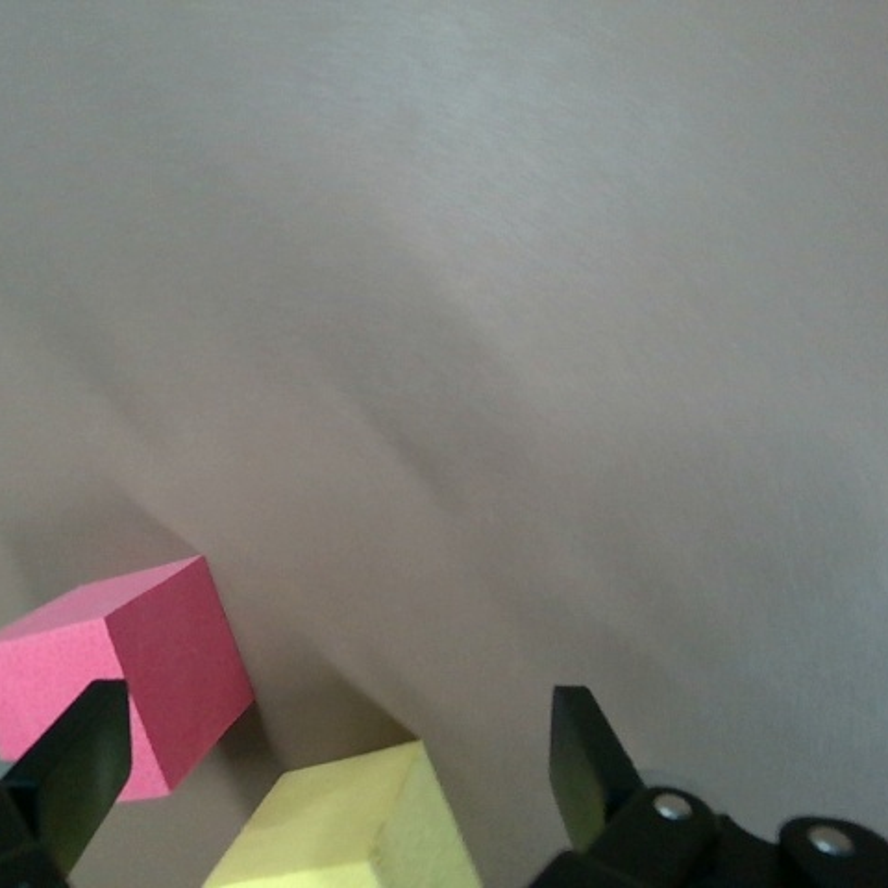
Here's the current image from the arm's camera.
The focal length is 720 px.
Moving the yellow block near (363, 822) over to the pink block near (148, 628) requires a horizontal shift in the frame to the left.
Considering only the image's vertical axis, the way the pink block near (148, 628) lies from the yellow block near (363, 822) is up.
